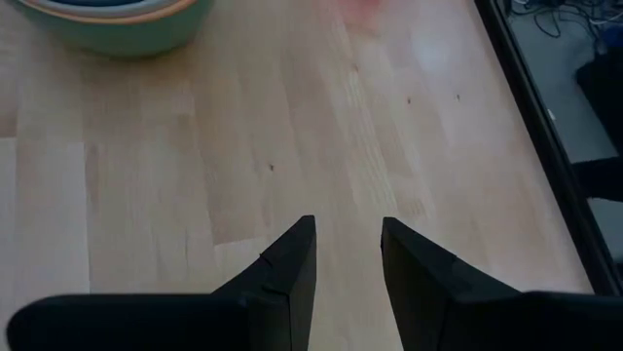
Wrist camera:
[request] In the actual world, the spot at pixel 592,61 is how far from the spot at pixel 38,160? Reply in plain English.
[reply] ~2268 millimetres
[request] In the actual world, the spot at pixel 31,178 is how far from the spot at pixel 498,143? Reply in plain English.
[reply] ~457 millimetres
[request] In the actual world, the spot at pixel 330,45 is how far from the spot at pixel 293,332? Reply in plain English.
[reply] ~335 millimetres
